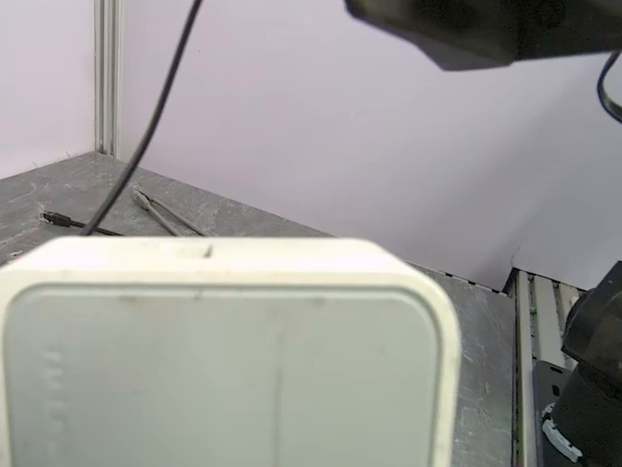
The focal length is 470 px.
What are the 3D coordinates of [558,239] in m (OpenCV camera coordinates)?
(0.314, 0.009, 0.720)

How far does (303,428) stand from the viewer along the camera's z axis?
0.229 ft

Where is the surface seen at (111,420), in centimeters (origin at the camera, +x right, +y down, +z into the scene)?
(-2.9, 2.5, 6.4)

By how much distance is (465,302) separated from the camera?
0.630m

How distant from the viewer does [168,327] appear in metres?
0.065

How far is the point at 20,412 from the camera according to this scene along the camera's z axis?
0.200 ft

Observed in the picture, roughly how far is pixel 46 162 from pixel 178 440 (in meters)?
0.846

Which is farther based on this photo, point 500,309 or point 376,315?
point 500,309

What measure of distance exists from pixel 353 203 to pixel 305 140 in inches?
4.69

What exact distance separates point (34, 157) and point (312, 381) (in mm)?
826

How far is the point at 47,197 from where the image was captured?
24.62 inches

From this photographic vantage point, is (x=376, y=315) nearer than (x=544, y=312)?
Yes

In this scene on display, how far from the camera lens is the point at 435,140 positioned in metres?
0.719

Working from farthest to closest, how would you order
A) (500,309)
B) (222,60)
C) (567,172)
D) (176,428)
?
(222,60) > (567,172) > (500,309) > (176,428)

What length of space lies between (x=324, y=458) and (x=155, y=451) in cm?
2.4

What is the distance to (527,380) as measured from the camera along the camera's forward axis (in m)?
0.521

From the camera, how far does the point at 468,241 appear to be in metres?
0.749
